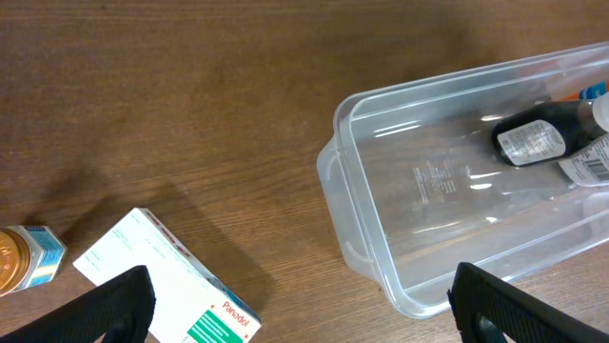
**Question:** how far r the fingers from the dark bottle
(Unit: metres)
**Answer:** 0.266 m

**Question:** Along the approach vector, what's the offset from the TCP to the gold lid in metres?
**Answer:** 0.060 m

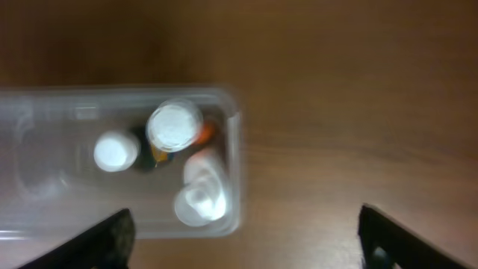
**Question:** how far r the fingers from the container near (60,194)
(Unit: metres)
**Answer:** 0.342 m

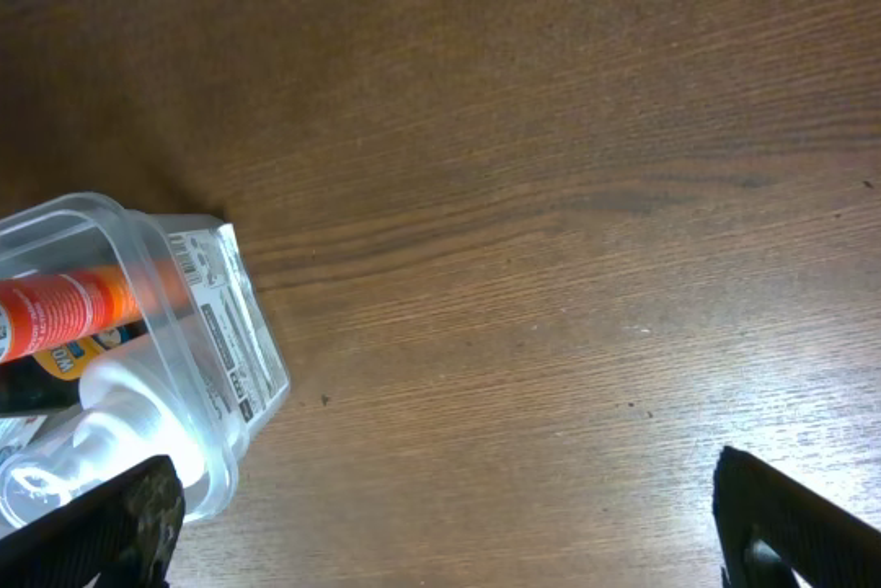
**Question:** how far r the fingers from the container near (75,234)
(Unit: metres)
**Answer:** 0.191 m

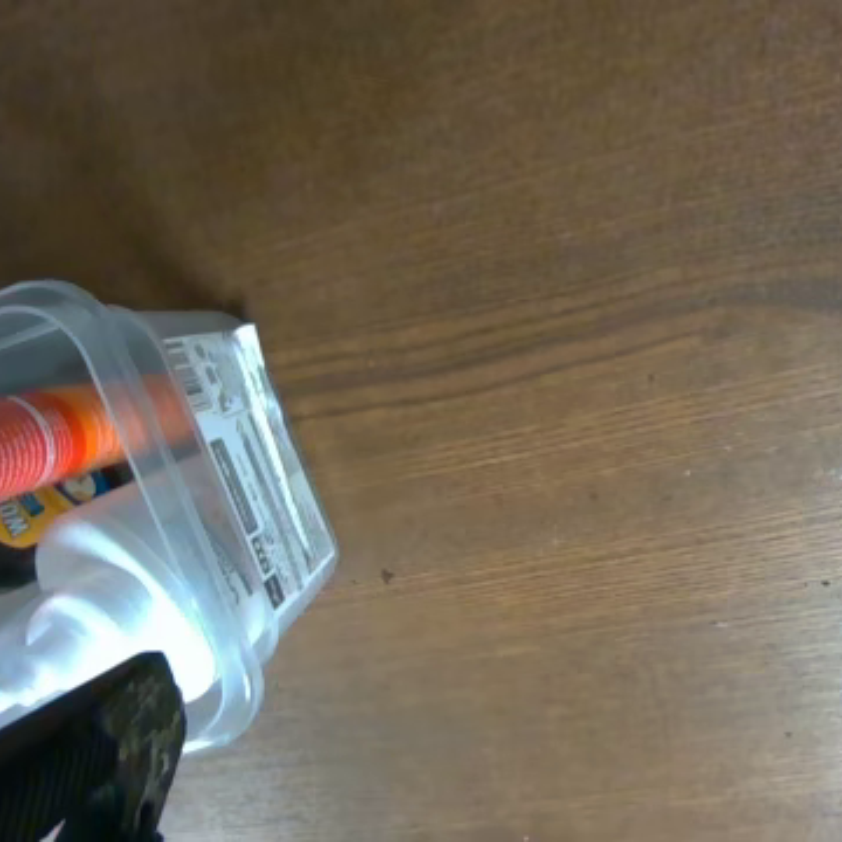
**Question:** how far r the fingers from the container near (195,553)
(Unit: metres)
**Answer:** 0.148 m

